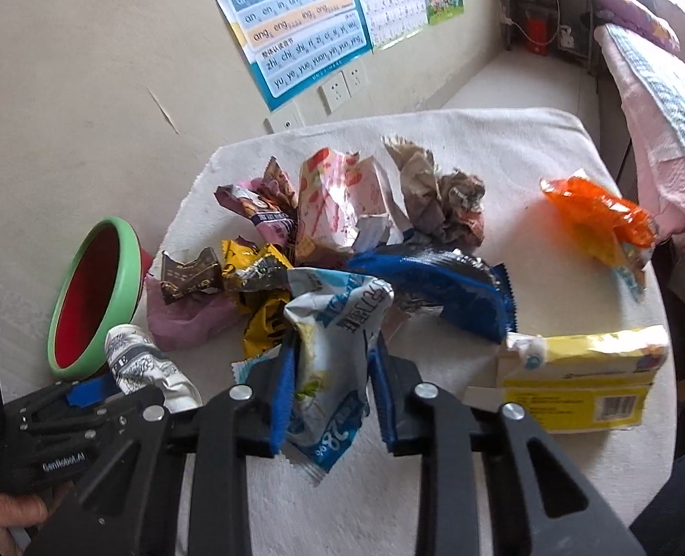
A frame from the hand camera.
- how far apart point (344, 369) and point (581, 238)
I need it in millimeters. Just the number.
= 212
- camera to point (348, 395) distance pls
I need it in millimeters. Just the number.
= 100
- what is distance of point (436, 147) to the camera
I need it in millimeters. Just the number.
= 288
- Give the 3D distance separating point (436, 147) and point (175, 115). I need it in millimeters. Just the number.
= 452
